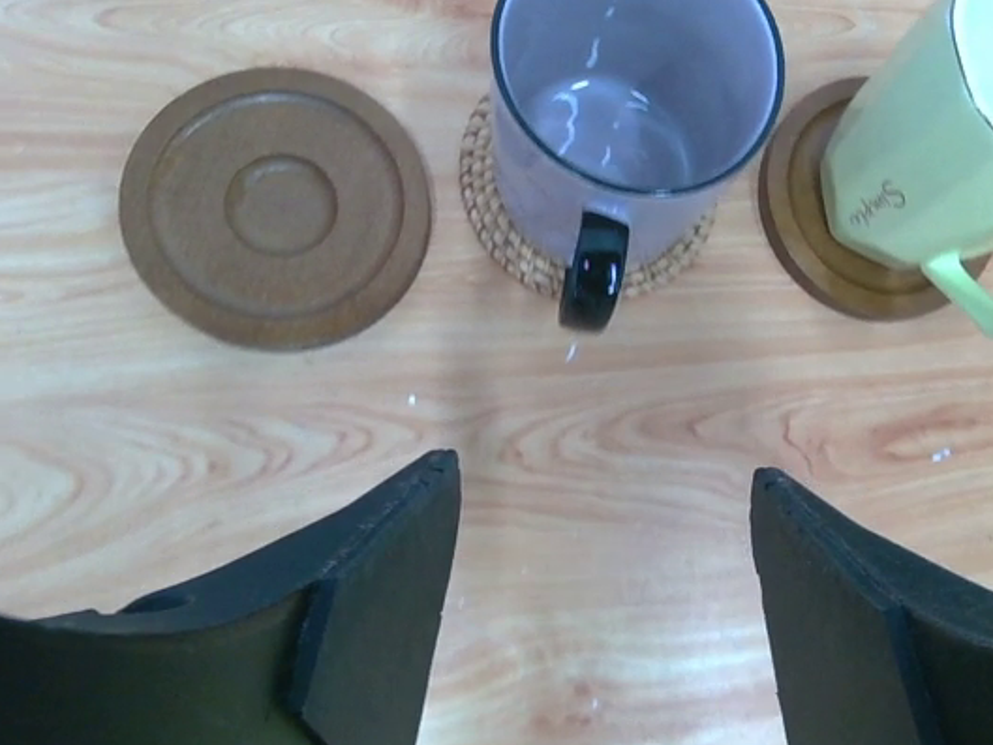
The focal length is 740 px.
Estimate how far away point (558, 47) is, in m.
0.257
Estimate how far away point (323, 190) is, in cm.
27.9
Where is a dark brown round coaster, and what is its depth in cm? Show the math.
Pixel: (276, 196)
Opposite edges: (121, 208), (430, 208)
Size in the image = 430 − 121 = 309 px
Physical size ≈ 10.9 cm
Depth = focal length × physical size ÷ size in the image = 740 × 10.9 ÷ 309 = 26.1 cm
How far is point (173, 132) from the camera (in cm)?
26.9
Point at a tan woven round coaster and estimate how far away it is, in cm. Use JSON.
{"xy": [513, 252], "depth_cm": 29.1}
